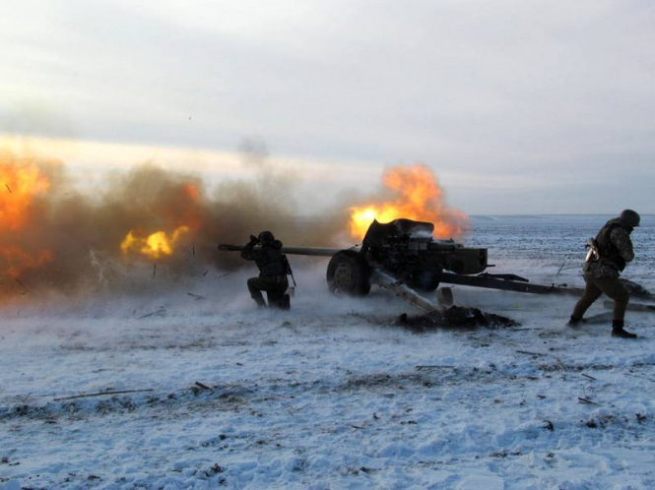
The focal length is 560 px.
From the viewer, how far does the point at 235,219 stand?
1496 centimetres

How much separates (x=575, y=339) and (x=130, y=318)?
21.6 ft

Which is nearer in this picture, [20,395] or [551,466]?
[551,466]

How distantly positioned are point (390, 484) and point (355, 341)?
375 centimetres

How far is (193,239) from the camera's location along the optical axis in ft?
44.1

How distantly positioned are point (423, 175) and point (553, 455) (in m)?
10.5

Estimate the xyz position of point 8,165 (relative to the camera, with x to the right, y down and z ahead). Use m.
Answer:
(-6.08, -1.51, 10.71)

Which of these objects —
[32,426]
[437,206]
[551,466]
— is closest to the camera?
[551,466]

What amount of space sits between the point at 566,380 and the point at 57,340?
20.1ft

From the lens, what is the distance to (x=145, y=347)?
22.9ft

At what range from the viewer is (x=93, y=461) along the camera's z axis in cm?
380

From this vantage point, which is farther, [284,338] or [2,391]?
[284,338]

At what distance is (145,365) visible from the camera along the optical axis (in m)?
6.13

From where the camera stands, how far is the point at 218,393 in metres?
5.23

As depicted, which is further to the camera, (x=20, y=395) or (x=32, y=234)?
(x=32, y=234)

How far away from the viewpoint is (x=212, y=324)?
851cm

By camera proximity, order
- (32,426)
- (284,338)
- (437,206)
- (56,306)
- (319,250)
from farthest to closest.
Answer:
(437,206) > (319,250) > (56,306) > (284,338) > (32,426)

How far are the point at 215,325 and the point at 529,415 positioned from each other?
16.7ft

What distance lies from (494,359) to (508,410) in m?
1.58

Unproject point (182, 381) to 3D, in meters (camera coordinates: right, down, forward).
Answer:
(-1.43, 1.35, 5.54)

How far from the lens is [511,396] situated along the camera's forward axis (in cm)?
512

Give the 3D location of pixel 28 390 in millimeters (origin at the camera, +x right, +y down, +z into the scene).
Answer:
(-2792, 1355, 5238)

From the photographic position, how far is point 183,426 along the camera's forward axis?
4457 millimetres
